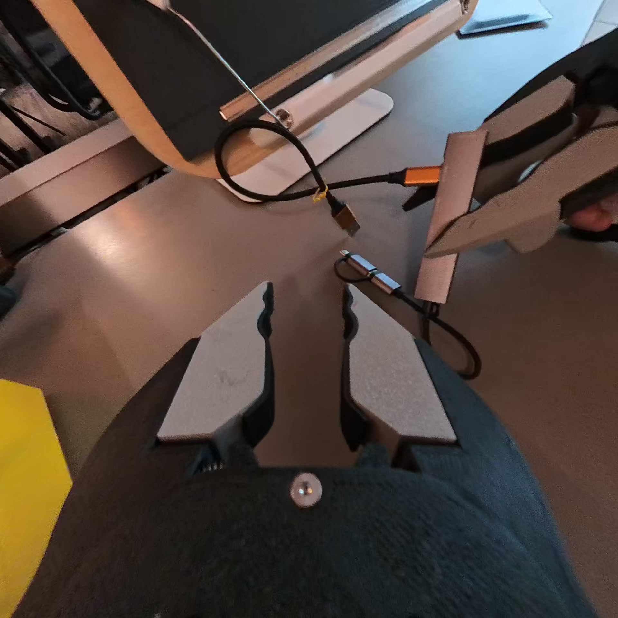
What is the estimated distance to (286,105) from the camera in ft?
0.532

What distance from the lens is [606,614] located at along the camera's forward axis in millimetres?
119

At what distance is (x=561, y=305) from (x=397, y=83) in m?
0.329

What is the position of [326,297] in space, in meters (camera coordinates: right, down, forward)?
(0.014, -0.009, 0.210)

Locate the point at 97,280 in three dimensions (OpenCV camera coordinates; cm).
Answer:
(-20.2, -2.7, 24.8)

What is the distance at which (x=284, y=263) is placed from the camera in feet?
0.756

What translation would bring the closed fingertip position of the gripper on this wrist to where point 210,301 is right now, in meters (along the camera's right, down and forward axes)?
(-0.085, 0.008, 0.069)

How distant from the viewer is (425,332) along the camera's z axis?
18.6 cm

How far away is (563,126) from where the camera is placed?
0.146m

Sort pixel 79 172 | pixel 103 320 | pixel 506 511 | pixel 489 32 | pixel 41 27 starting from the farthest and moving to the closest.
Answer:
pixel 41 27
pixel 489 32
pixel 79 172
pixel 103 320
pixel 506 511

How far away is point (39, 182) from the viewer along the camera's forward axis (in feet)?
1.094

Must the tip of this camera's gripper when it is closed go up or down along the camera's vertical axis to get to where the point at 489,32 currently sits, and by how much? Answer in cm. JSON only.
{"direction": "up", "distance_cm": 36.6}

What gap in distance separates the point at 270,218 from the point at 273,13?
0.135 meters

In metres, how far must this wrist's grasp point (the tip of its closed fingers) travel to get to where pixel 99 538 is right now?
0.126

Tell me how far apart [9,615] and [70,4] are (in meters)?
0.261

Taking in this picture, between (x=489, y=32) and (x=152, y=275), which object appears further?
(x=489, y=32)

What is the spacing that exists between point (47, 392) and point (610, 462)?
14.83 inches

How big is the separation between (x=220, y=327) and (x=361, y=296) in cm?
6.2

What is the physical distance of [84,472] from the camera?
5.6 centimetres

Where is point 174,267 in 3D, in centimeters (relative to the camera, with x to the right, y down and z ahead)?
(-12.6, -3.9, 24.4)

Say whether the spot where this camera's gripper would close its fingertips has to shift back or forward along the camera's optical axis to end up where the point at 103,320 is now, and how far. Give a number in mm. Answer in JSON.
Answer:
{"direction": "forward", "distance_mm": 74}

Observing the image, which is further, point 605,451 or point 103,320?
point 103,320

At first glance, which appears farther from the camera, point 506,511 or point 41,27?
point 41,27

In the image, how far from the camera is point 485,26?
0.353m

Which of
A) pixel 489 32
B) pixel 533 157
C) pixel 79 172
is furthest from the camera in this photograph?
pixel 489 32

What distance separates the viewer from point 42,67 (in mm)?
1027

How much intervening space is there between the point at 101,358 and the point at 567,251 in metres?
0.379
